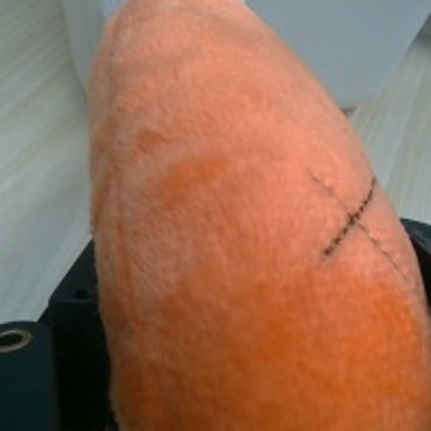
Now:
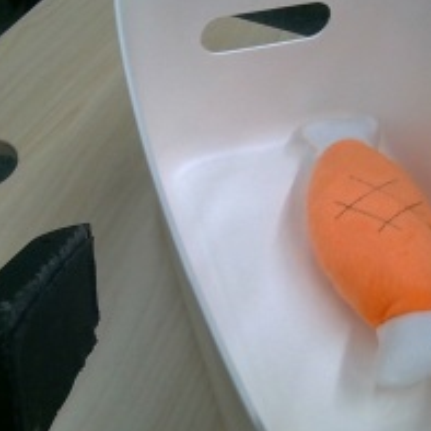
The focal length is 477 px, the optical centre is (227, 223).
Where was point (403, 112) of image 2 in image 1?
out of view
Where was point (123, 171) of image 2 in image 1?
out of view
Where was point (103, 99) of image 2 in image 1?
out of view
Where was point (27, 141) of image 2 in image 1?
out of view
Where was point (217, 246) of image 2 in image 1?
out of view
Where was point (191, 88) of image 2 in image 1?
out of view
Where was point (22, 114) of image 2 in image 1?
out of view
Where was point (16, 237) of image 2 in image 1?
out of view
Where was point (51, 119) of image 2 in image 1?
out of view
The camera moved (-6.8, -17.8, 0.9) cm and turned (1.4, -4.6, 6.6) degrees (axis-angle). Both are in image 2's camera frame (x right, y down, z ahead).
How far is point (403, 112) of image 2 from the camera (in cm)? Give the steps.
In image 1: out of view, so can't triangulate
Depth ≈ 31.9 cm
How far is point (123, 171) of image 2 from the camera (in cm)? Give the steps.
In image 1: out of view, so can't triangulate
Depth ≈ 34.8 cm
